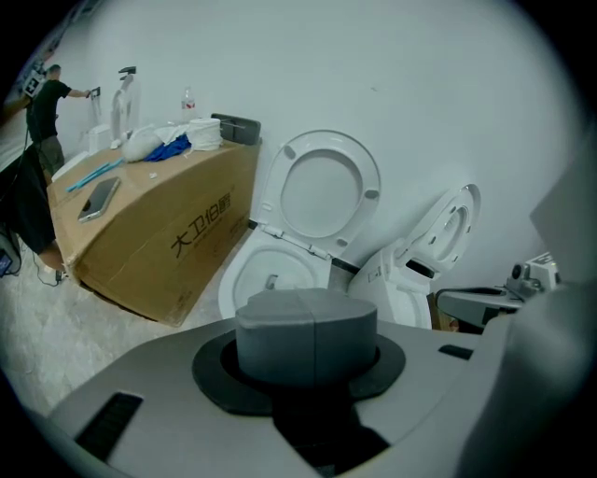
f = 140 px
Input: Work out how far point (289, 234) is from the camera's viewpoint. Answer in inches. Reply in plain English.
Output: In this image, the depth of point (289, 234) is roughly 22.2 in.
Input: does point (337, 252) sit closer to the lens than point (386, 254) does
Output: Yes.
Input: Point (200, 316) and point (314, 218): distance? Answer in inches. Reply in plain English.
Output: From point (200, 316) to point (314, 218) it is 28.9 in.
